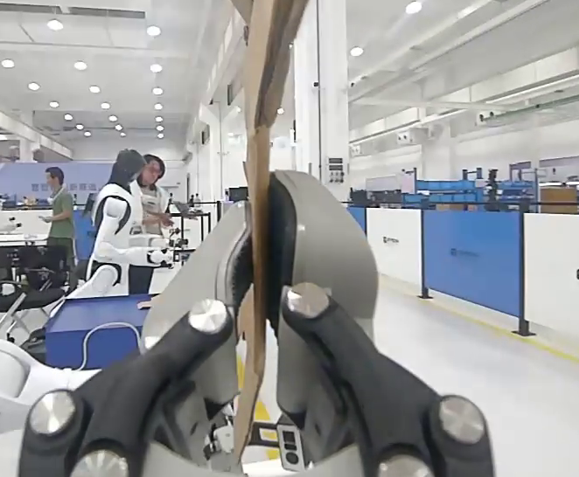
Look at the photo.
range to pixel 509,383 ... 10.2ft.
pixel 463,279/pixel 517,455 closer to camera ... Pixel 517,455.
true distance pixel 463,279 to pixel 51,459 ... 16.2ft.
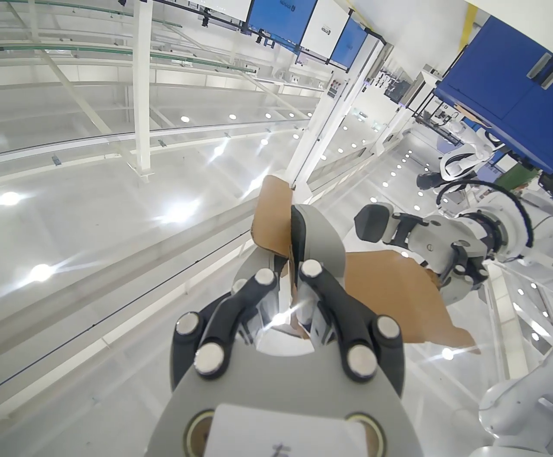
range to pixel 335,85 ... 14.5ft.
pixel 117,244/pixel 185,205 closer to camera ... Pixel 117,244.
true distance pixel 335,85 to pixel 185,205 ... 13.4ft.
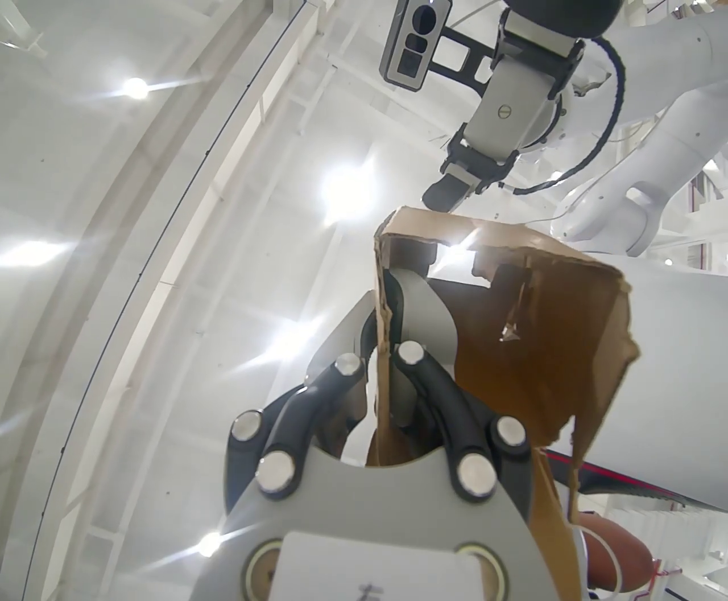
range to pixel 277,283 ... 13.0ft.
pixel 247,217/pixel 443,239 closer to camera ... Pixel 443,239.
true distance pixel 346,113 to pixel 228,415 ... 15.7ft.
